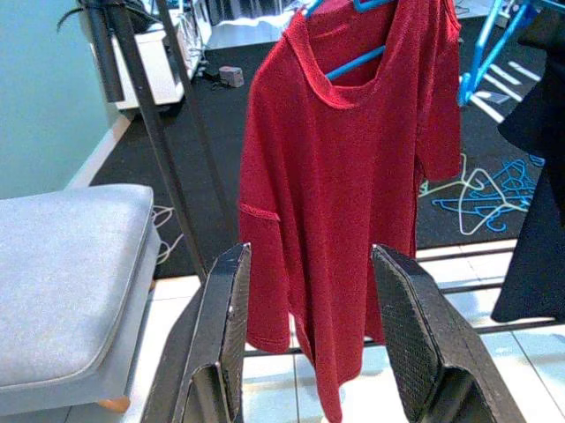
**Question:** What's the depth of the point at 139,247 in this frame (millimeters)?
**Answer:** 841mm

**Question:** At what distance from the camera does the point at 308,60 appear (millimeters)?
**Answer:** 298mm

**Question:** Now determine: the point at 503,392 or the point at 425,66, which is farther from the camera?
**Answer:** the point at 425,66

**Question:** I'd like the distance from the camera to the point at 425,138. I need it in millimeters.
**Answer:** 498mm

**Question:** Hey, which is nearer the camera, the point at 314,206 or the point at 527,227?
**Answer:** the point at 314,206

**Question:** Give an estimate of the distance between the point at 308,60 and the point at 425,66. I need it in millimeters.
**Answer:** 182mm

